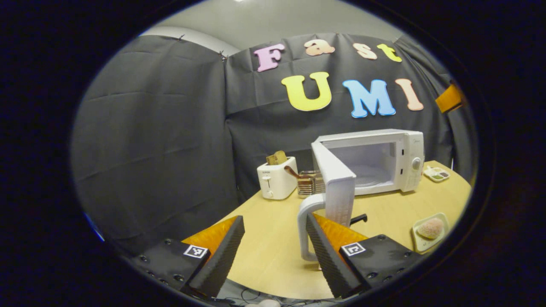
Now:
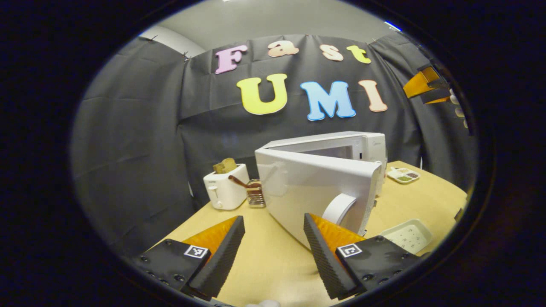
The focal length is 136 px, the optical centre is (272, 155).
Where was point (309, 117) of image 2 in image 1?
[353, 114]
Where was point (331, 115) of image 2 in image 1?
[373, 112]
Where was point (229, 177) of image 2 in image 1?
[285, 167]
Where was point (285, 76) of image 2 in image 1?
[327, 74]
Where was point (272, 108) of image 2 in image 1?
[318, 105]
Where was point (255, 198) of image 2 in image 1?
[305, 189]
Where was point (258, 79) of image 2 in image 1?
[302, 77]
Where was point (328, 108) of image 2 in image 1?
[370, 106]
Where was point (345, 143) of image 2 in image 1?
[389, 140]
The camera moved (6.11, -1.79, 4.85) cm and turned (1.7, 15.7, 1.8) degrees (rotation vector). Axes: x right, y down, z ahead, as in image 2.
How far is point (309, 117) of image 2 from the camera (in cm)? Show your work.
Match in image 1: (353, 114)
Lens distortion: too large to triangulate
Estimated depth ~ 82.2 cm
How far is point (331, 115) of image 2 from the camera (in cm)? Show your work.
Match in image 1: (373, 112)
Lens distortion: too large to triangulate
Estimated depth ~ 80.6 cm
